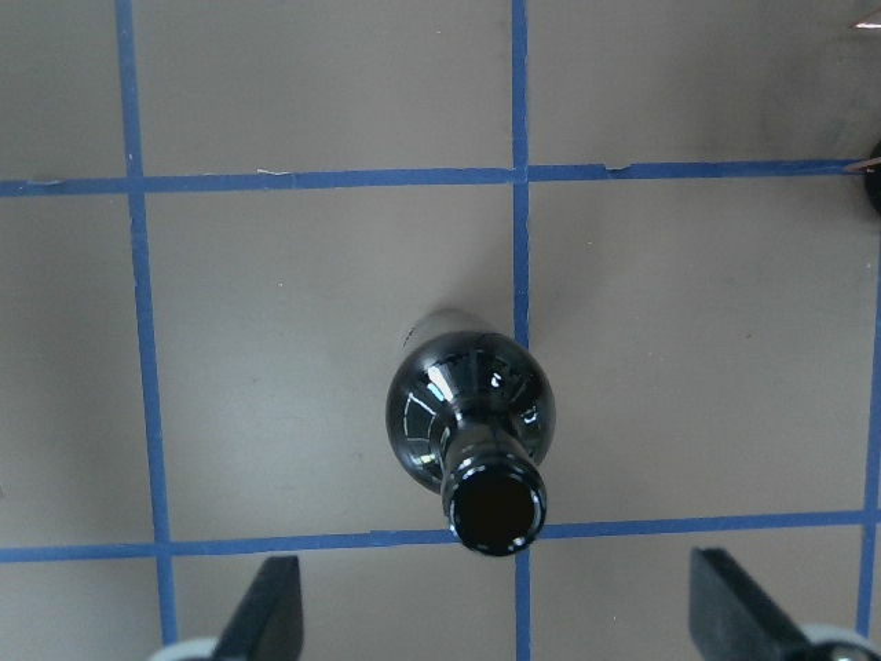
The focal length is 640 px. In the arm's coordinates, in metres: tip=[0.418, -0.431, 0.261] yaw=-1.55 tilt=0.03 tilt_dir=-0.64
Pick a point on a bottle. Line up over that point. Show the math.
Bottle: pixel (470, 406)
Going straight down, the gripper lands at: (487, 545)
Gap right in the image: about 0.000 m
Gap up in the image: about 0.025 m
Image right, in the arm's axes = (cos(yaw), sin(yaw)) = (cos(-1.55), sin(-1.55)) = (0.021, -1.000)
Image up, in the arm's axes = (-sin(yaw), cos(yaw)) = (1.000, 0.021)
Move = gap right * image right + gap up * image up = 0.000 * (0.021, -1.000) + 0.025 * (1.000, 0.021) = (0.025, 0.001) m
New position = tip + move = (0.418, -0.431) + (0.025, 0.001) = (0.443, -0.430) m
Length of the move = sqrt(0.025^2 + 0.001^2) = 0.025 m
Lined up before moving (within 0.02 m)? 0.025 >= 0.02, so no
